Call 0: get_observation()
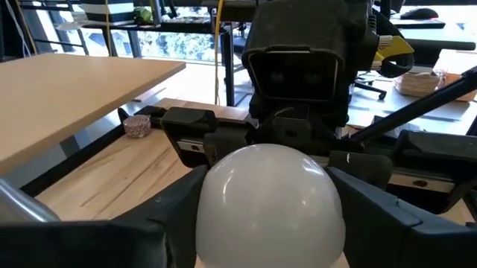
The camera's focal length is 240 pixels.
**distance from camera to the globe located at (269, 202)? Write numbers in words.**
eight centimetres

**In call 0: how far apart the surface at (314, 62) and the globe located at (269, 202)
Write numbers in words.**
eight centimetres

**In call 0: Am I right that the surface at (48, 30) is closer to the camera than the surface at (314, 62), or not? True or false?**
false

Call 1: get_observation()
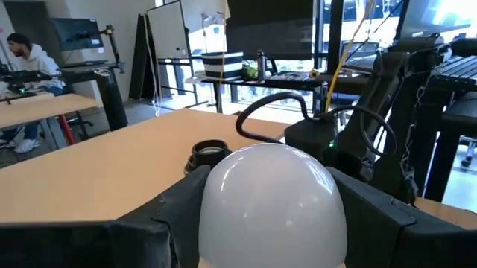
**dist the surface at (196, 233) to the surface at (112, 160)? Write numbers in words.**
eighty-eight centimetres

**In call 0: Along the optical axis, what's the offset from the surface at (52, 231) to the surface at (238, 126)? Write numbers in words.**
thirteen centimetres

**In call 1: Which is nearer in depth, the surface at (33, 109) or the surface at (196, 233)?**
the surface at (196, 233)

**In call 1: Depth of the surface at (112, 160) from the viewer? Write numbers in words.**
eighty-five centimetres

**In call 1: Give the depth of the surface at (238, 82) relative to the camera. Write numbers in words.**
two hundred twenty-five centimetres

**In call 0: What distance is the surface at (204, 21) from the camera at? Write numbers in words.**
one hundred seventy-three centimetres

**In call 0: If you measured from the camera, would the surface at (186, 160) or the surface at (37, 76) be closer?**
the surface at (186, 160)

